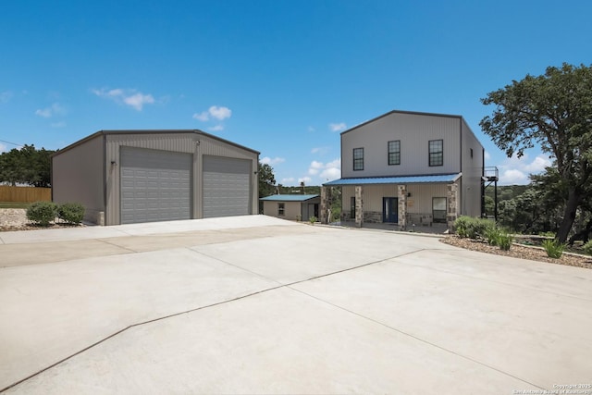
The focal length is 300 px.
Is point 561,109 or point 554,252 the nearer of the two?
point 554,252

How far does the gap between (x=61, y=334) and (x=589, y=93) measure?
24.8 meters

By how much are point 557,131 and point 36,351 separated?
25.9 metres

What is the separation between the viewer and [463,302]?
4.98 m

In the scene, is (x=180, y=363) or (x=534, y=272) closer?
(x=180, y=363)

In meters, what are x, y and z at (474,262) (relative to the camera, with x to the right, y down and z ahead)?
(5.00, 1.81, 8.34)

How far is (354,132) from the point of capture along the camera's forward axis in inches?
957

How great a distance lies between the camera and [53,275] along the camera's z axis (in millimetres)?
5934

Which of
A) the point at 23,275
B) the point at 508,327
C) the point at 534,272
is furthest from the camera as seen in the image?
the point at 534,272

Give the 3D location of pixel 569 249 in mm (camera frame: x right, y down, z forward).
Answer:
(15231, 2886, 16625)

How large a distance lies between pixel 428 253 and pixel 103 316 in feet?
29.2

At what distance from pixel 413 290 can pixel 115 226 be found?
15.4m

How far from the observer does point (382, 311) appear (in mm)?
4492

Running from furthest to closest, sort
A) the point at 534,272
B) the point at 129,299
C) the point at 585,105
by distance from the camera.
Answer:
the point at 585,105 → the point at 534,272 → the point at 129,299

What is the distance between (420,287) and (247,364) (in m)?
4.02

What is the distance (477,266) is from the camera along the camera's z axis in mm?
7723

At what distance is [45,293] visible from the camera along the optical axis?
485 cm

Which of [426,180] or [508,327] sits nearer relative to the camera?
[508,327]

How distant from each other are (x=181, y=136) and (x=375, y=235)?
42.6ft

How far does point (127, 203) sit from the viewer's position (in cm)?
1645

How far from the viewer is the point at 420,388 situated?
8.77ft

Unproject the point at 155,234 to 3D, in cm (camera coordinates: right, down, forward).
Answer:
(-628, 166, 1337)

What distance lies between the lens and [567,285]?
6.25m
